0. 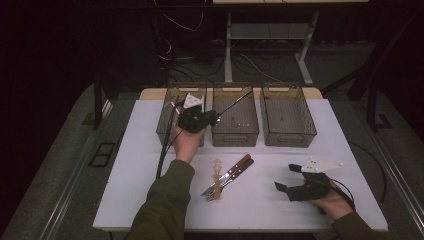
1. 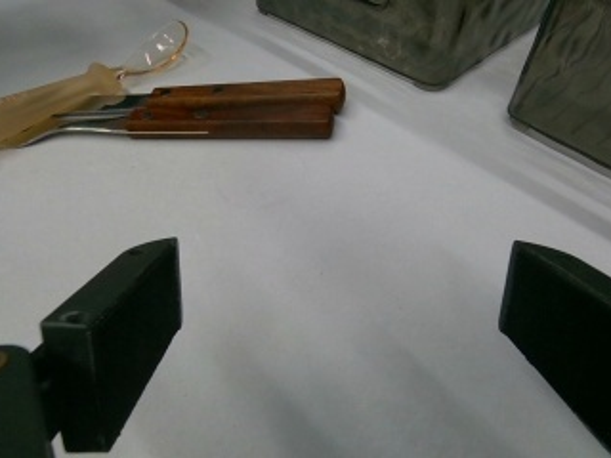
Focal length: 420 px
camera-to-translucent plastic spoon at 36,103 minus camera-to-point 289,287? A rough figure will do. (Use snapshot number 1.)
Roughly 6 cm
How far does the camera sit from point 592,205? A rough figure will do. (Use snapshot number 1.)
Roughly 16 cm
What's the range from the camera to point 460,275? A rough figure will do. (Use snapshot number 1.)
Roughly 14 cm
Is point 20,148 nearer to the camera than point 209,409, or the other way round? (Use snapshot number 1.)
Point 209,409
